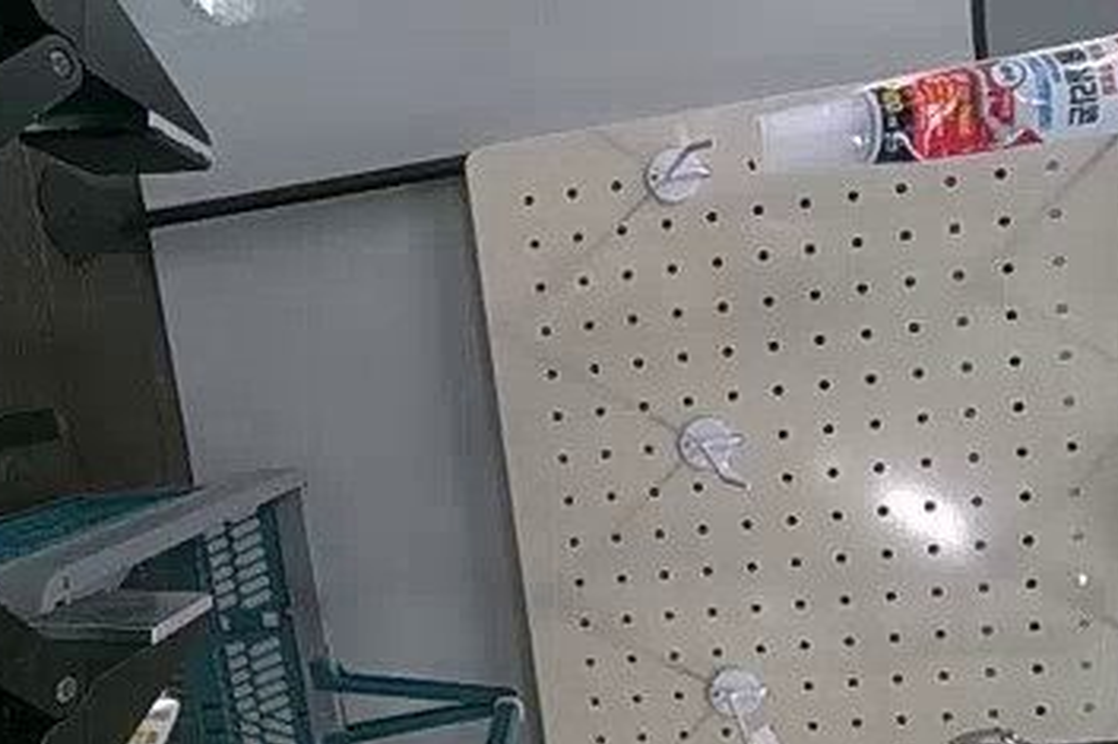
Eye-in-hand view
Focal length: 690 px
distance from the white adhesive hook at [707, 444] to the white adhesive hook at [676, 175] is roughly 0.176 metres
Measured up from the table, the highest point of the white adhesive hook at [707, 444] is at 0.034 metres.
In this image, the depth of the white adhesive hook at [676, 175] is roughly 0.440 metres.
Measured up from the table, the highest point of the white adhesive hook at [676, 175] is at 0.037 metres.
